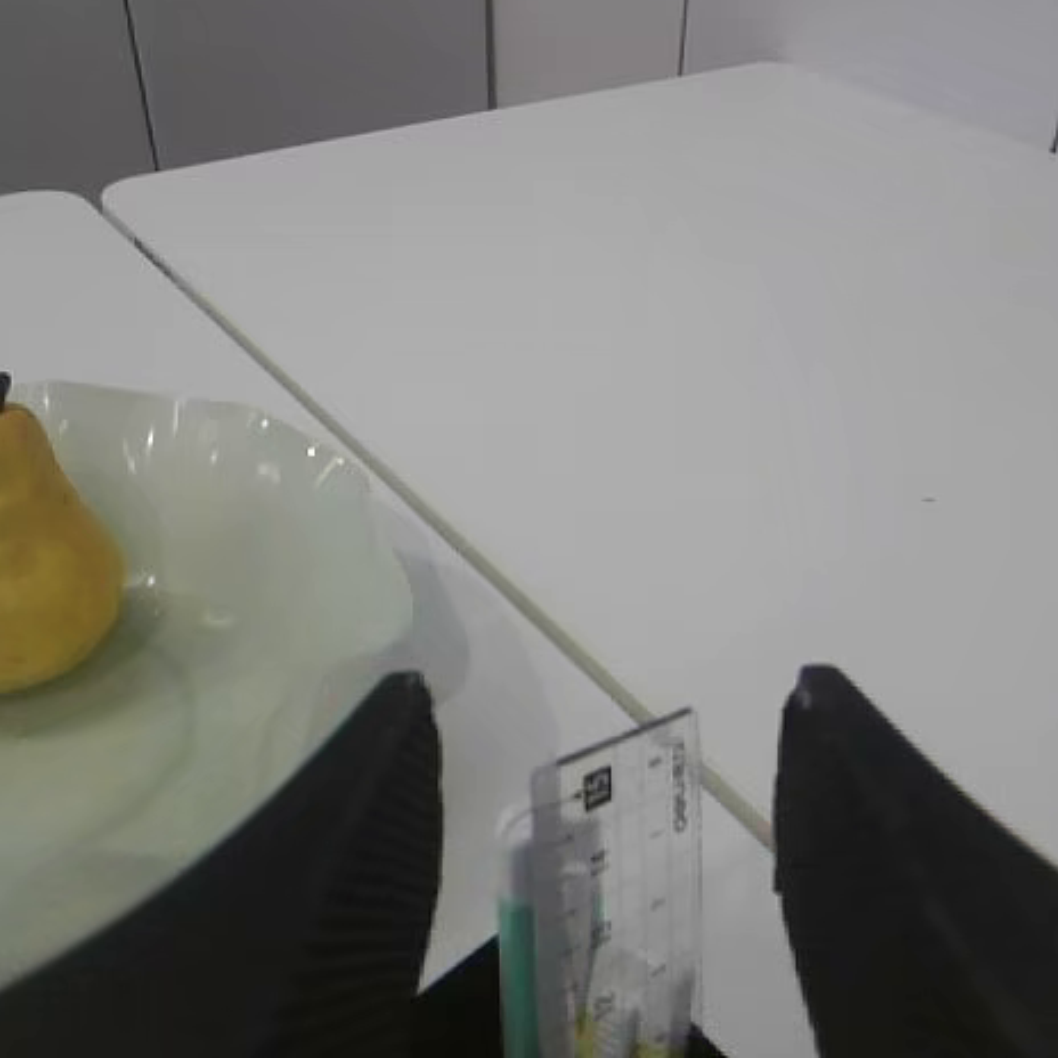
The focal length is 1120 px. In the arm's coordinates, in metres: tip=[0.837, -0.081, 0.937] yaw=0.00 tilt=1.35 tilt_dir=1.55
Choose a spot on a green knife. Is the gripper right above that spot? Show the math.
Green knife: pixel (525, 947)
Spot straight below the gripper: (572, 950)
Gap right in the image ~ -0.007 m
Gap up in the image ~ 0.001 m
Image right, in the arm's axes = (cos(yaw), sin(yaw)) = (cos(0.00), sin(0.00)) = (1.000, 0.000)
Image up, in the arm's axes = (-sin(yaw), cos(yaw)) = (0.000, 1.000)
Move = gap right * image right + gap up * image up = -0.007 * (1.000, 0.000) + 0.001 * (0.000, 1.000) = (-0.007, 0.001) m
New position = tip + move = (0.837, -0.081) + (-0.007, 0.001) = (0.830, -0.080) m
Distance to move = sqrt((-0.007)**2 + 0.001**2) = 0.007 m
Lined up (within 0.02 m)? 0.007 < 0.02, so yes
